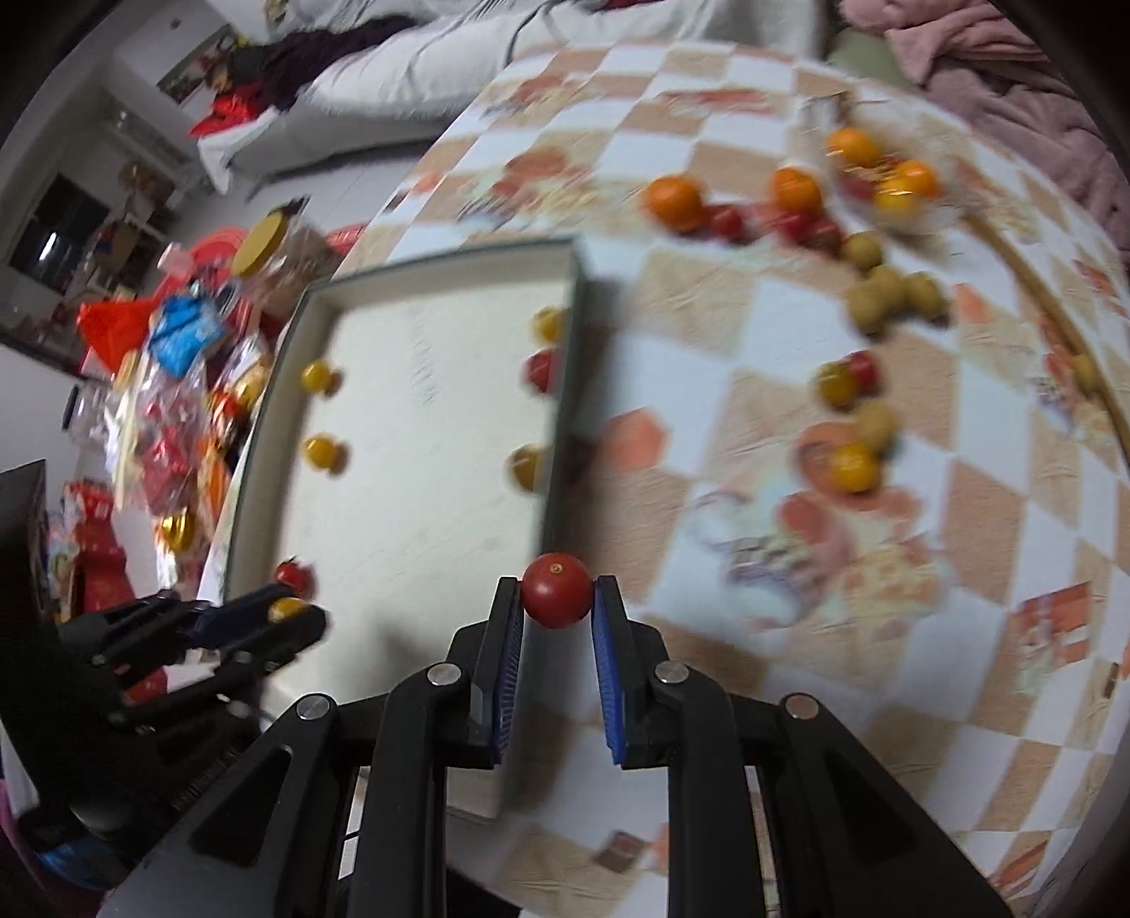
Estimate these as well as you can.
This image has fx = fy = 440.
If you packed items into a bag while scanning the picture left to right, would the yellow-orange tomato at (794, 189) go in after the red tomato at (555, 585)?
yes
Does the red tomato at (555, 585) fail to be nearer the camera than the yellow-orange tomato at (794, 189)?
no
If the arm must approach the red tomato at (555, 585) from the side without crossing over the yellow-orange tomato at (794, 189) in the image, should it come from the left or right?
left
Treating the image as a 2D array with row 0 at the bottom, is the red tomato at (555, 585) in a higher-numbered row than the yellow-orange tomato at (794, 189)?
no
